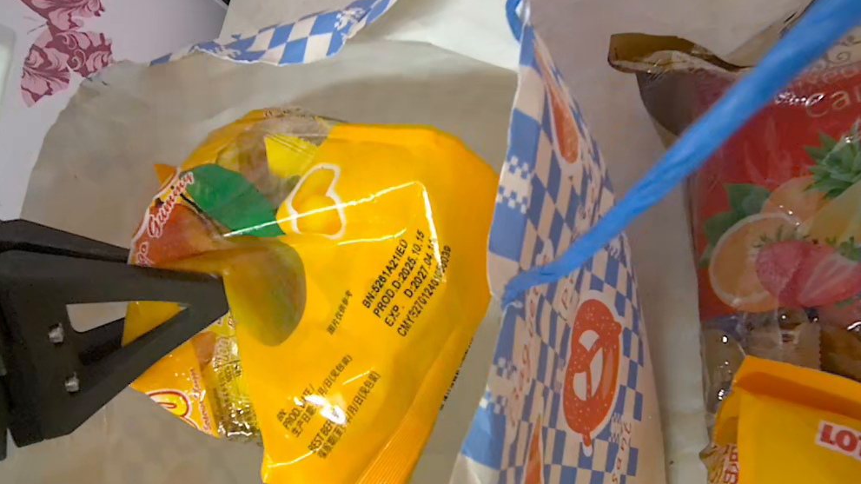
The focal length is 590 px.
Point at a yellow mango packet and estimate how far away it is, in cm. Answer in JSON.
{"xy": [334, 217], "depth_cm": 20.4}
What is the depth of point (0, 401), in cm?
19.5
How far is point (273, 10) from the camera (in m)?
0.747
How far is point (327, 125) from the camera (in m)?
0.222
